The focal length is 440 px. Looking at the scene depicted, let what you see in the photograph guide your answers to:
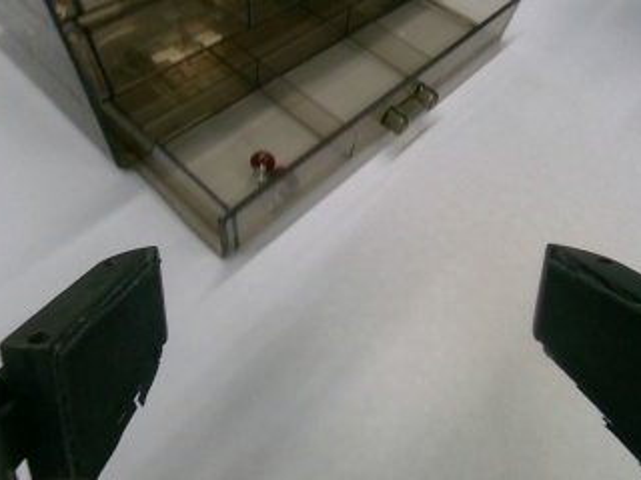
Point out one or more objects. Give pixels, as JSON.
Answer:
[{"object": "drawer", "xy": [301, 141]}]

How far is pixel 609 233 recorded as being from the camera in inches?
8.04

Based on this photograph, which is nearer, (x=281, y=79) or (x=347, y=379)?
(x=347, y=379)

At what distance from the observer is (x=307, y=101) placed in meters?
0.229

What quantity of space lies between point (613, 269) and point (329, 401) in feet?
0.336

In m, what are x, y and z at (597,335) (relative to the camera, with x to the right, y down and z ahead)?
(0.049, 0.017, 0.078)

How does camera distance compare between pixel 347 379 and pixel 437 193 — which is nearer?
pixel 347 379

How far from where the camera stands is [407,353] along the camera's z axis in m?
0.165

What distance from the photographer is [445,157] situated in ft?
0.721

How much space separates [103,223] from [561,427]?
194mm

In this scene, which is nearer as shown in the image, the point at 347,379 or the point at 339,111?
the point at 347,379

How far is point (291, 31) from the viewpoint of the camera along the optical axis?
224mm

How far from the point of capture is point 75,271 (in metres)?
0.169

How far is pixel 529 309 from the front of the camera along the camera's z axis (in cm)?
18.0

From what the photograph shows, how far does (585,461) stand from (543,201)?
0.371 ft

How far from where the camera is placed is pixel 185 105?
0.650 ft

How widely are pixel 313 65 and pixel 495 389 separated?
18.8 cm

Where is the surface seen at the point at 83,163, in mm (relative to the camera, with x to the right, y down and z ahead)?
(-110, -36, 196)
